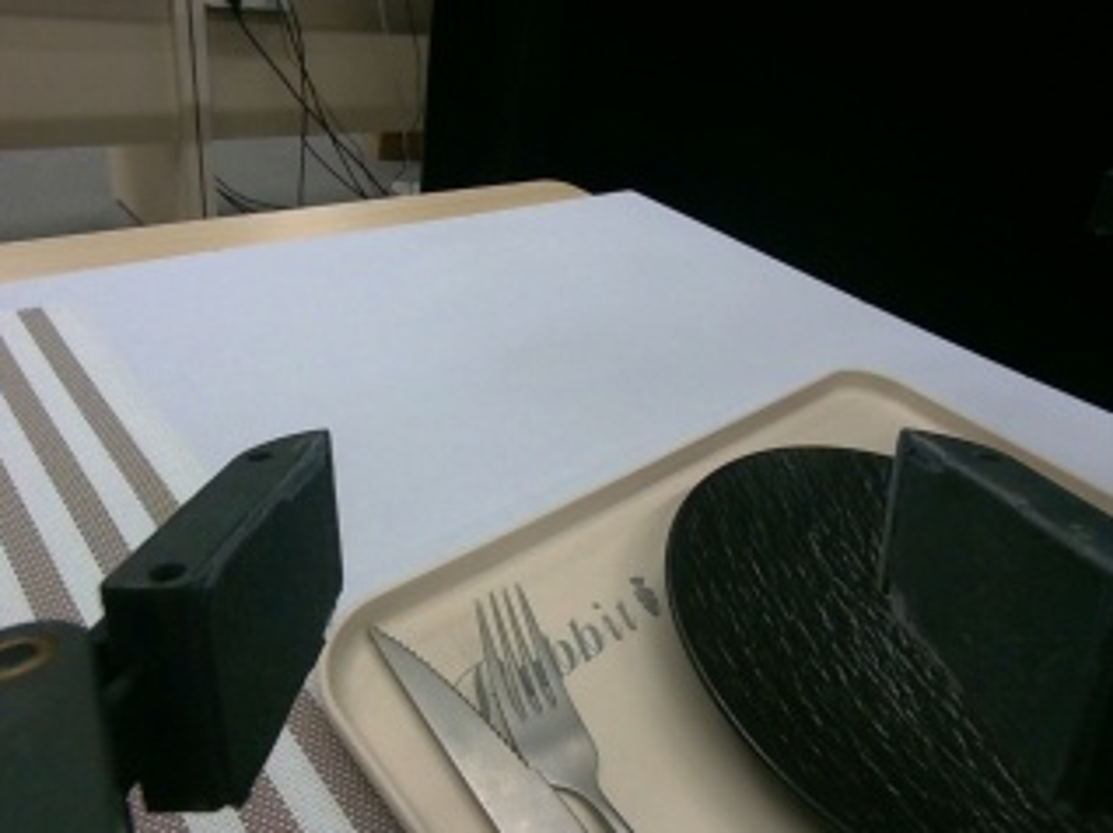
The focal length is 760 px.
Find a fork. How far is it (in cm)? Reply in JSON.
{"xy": [547, 726], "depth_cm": 24.0}
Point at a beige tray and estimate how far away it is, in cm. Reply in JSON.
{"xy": [691, 785], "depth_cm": 23.3}
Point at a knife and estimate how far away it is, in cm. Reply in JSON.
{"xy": [519, 803], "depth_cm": 21.8}
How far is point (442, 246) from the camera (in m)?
0.546
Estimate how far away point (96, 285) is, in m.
0.415
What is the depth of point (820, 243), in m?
0.994
